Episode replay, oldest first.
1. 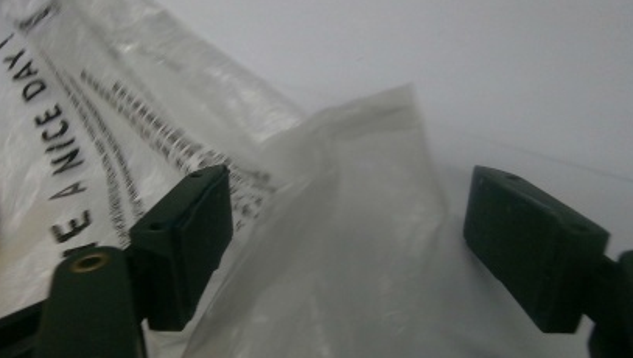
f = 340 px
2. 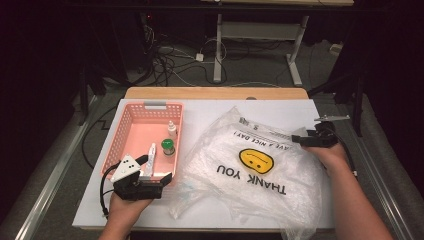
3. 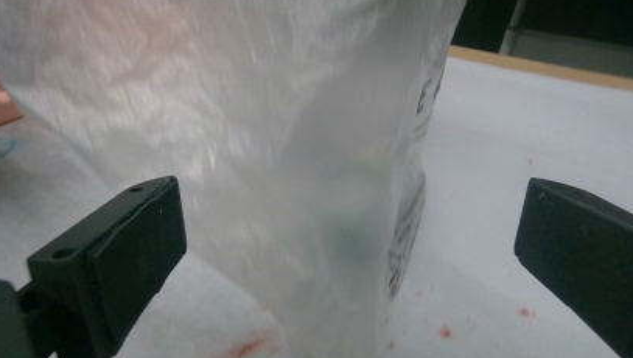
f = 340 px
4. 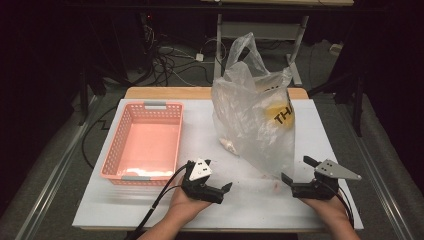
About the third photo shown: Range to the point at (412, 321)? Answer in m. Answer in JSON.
{"answer_m": 0.146}

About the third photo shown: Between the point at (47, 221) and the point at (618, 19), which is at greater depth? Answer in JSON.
{"answer": "point at (618, 19)"}

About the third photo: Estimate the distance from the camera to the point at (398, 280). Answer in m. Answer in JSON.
{"answer_m": 0.161}

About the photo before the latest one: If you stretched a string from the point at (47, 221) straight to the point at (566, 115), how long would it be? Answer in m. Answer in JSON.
{"answer_m": 0.382}

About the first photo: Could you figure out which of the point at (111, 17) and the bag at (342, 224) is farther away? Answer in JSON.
{"answer": "point at (111, 17)"}

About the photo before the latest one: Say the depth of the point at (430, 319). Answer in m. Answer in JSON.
{"answer_m": 0.147}

